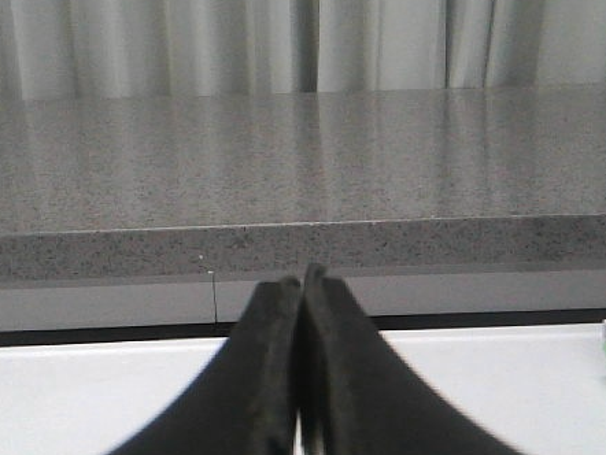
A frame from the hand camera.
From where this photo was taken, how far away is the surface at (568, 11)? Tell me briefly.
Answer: Close to 44.3in.
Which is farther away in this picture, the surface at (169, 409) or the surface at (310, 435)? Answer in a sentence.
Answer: I'd go with the surface at (310, 435).
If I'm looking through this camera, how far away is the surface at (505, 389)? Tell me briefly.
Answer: Somewhere near 18.9in.
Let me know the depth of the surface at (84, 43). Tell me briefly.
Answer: Estimated at 43.6in.
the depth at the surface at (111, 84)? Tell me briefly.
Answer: About 43.8in from the camera.
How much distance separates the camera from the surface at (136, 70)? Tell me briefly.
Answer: Somewhere near 43.7in.
